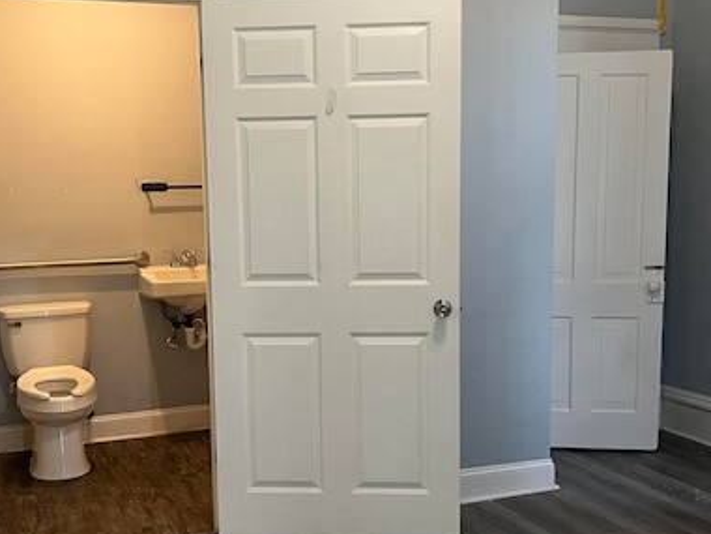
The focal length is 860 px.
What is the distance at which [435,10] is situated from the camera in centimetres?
308

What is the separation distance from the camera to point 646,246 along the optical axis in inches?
172

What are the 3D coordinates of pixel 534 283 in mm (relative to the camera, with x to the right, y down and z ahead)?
(773, 74, 3750)

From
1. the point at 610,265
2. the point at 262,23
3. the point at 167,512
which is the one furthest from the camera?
the point at 610,265

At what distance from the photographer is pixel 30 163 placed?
4403 millimetres

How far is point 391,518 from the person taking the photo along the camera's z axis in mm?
3241

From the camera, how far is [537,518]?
3542mm

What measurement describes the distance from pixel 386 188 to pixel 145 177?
199cm

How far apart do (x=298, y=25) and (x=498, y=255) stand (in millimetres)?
1298

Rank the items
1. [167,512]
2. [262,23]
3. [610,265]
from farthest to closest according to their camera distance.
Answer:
[610,265] > [167,512] > [262,23]

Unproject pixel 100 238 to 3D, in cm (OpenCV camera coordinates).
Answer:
(-138, -15, 459)

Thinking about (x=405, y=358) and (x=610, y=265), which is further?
(x=610, y=265)

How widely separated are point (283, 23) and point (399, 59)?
43cm

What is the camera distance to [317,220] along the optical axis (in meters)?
3.14

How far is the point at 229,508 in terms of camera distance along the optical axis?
323 cm

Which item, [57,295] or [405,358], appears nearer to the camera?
[405,358]

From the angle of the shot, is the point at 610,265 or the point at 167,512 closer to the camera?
the point at 167,512

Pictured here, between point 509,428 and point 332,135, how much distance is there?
1.56 metres

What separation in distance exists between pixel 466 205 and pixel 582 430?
1.58 meters

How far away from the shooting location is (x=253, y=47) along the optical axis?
3063 mm

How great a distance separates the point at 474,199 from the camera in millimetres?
3589

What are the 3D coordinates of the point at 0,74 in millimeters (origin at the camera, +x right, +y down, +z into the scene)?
(-1797, -976, 4303)

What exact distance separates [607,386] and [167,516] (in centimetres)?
230
